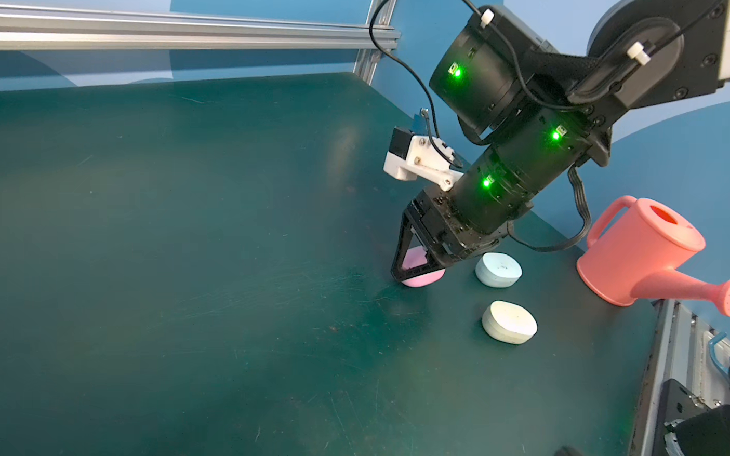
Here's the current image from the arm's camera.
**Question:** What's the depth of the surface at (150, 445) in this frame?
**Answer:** ~21.6 cm

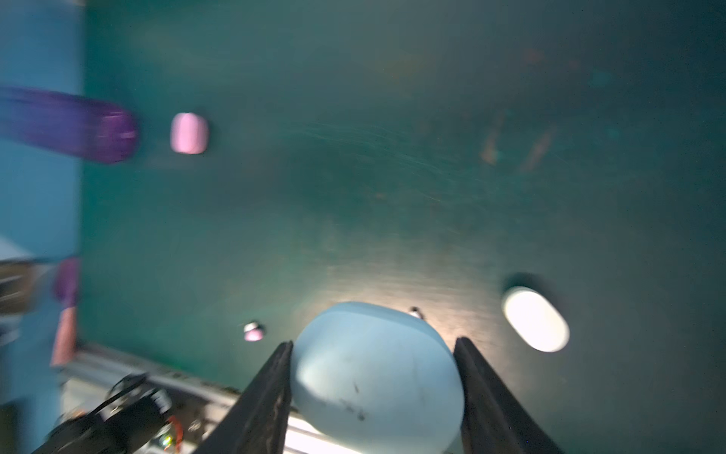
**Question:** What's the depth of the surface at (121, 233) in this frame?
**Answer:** ~49.4 cm

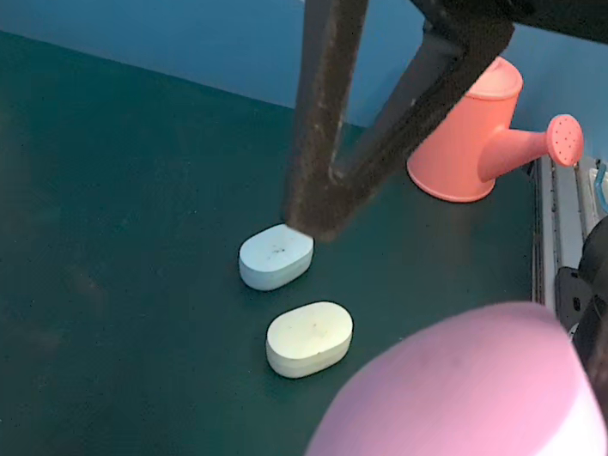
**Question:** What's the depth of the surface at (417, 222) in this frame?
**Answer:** ~53.0 cm

